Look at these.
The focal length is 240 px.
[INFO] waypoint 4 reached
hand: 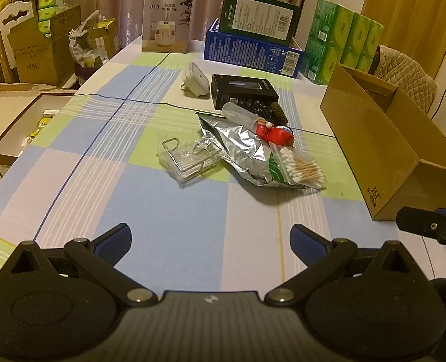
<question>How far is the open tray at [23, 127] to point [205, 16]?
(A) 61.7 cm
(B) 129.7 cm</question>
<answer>B</answer>
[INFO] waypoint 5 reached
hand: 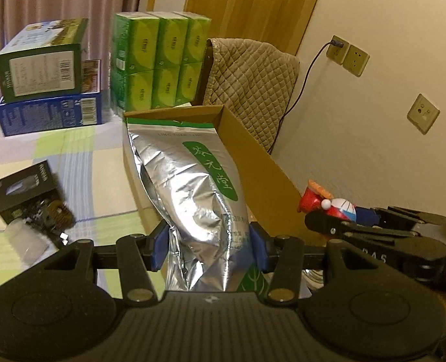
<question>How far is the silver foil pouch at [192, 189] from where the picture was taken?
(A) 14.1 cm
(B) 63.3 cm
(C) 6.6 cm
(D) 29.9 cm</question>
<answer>A</answer>
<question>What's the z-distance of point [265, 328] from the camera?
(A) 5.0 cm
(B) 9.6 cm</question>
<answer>A</answer>
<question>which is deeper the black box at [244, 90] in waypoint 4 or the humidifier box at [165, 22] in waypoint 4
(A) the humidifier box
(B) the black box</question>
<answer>A</answer>
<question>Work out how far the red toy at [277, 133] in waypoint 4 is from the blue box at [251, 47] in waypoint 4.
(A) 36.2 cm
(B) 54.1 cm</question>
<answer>A</answer>
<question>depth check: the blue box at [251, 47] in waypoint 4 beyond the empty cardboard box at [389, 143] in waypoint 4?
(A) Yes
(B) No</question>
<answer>A</answer>
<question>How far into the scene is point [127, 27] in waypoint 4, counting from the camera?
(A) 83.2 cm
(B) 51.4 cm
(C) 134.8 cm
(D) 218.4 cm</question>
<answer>C</answer>
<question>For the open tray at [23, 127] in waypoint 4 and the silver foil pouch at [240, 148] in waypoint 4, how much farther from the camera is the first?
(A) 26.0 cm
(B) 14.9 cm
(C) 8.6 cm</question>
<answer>A</answer>
